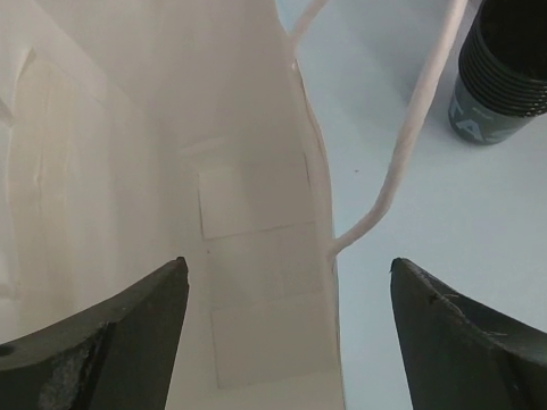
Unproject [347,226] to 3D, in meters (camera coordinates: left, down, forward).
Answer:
(-0.070, 0.021, 0.415)

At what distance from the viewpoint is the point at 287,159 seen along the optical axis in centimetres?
43.6

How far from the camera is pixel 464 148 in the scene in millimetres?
420

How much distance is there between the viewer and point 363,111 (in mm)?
444

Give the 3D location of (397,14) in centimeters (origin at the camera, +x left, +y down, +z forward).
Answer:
(-13.1, -20.2, 46.9)

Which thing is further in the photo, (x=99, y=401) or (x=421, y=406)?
(x=421, y=406)

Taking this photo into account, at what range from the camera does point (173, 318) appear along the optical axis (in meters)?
0.137

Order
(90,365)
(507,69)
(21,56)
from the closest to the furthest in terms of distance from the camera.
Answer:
1. (90,365)
2. (21,56)
3. (507,69)

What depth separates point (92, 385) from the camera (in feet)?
0.271

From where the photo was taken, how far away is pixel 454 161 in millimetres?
418

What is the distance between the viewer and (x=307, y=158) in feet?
1.405

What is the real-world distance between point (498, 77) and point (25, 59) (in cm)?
28.4

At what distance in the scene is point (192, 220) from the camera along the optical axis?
1.367 ft

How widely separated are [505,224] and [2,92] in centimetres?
39.1

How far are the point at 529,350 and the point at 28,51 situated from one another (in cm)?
23.1

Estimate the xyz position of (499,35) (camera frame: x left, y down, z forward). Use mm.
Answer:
(-181, -135, 349)

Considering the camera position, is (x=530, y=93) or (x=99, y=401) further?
(x=530, y=93)

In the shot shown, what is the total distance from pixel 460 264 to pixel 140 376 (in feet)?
1.144

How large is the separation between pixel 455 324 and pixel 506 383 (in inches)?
0.88

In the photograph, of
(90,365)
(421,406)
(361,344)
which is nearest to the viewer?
(90,365)

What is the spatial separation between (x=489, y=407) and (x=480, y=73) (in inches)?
11.51

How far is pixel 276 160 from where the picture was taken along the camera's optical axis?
0.436m

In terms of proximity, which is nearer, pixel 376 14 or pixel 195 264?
pixel 195 264
